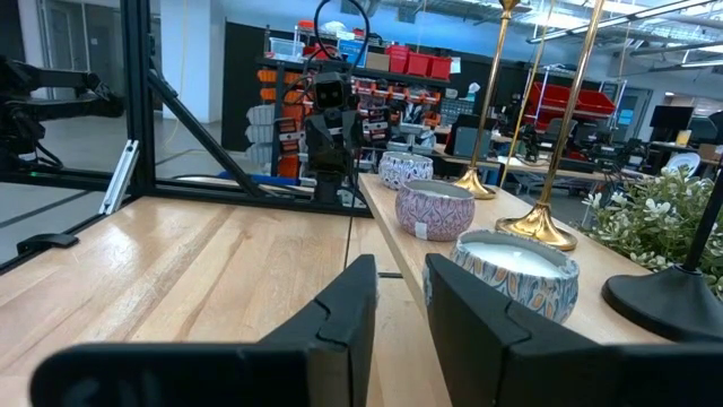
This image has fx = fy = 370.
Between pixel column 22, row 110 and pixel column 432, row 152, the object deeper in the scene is pixel column 432, row 152.
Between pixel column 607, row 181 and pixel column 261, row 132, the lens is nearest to pixel column 607, row 181.
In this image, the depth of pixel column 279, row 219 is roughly sixty-nine centimetres.
